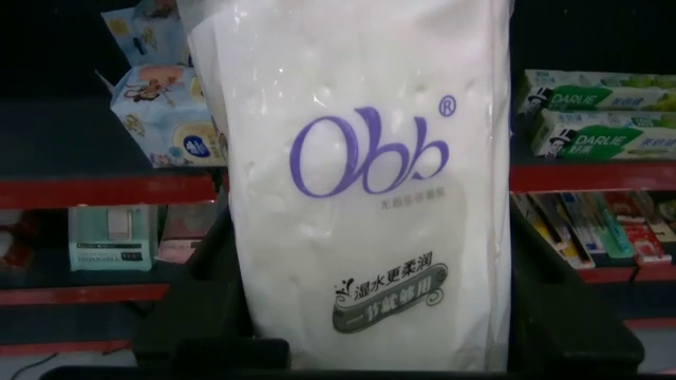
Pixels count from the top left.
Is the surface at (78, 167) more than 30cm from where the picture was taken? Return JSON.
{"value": true}
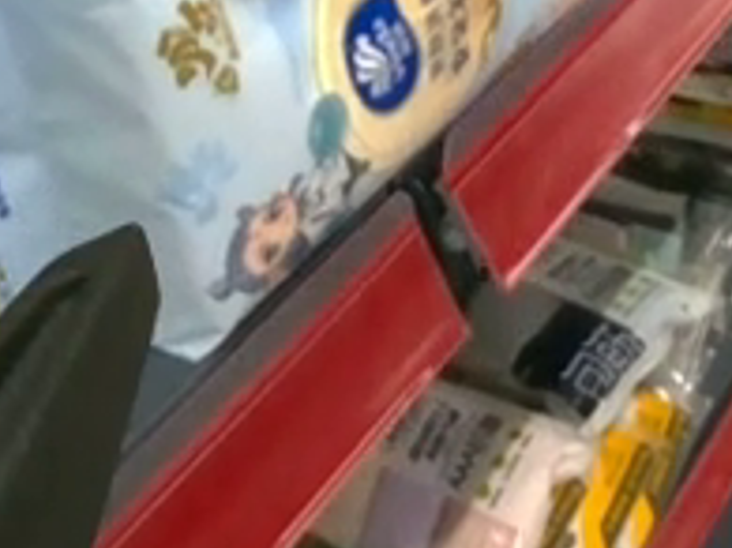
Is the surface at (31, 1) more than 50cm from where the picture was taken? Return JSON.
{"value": false}
